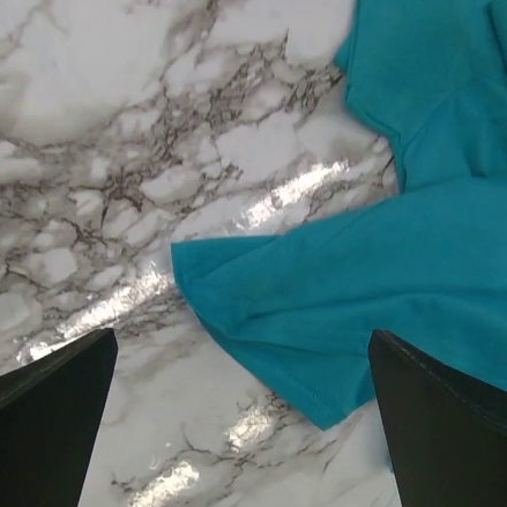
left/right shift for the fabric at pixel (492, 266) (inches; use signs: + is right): 6.4
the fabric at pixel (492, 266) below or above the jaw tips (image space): above
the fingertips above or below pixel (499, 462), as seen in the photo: above
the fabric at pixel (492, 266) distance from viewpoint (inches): 11.9
